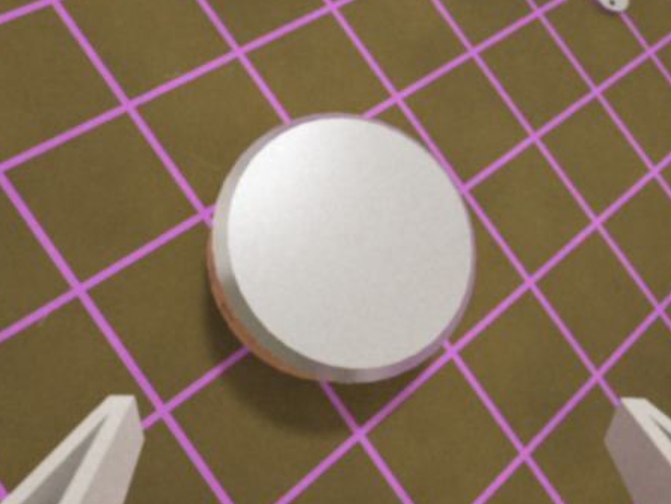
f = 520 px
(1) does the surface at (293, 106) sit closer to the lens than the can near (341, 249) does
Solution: no
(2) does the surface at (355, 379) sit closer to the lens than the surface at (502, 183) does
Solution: yes
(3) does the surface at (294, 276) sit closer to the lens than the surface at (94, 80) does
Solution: yes
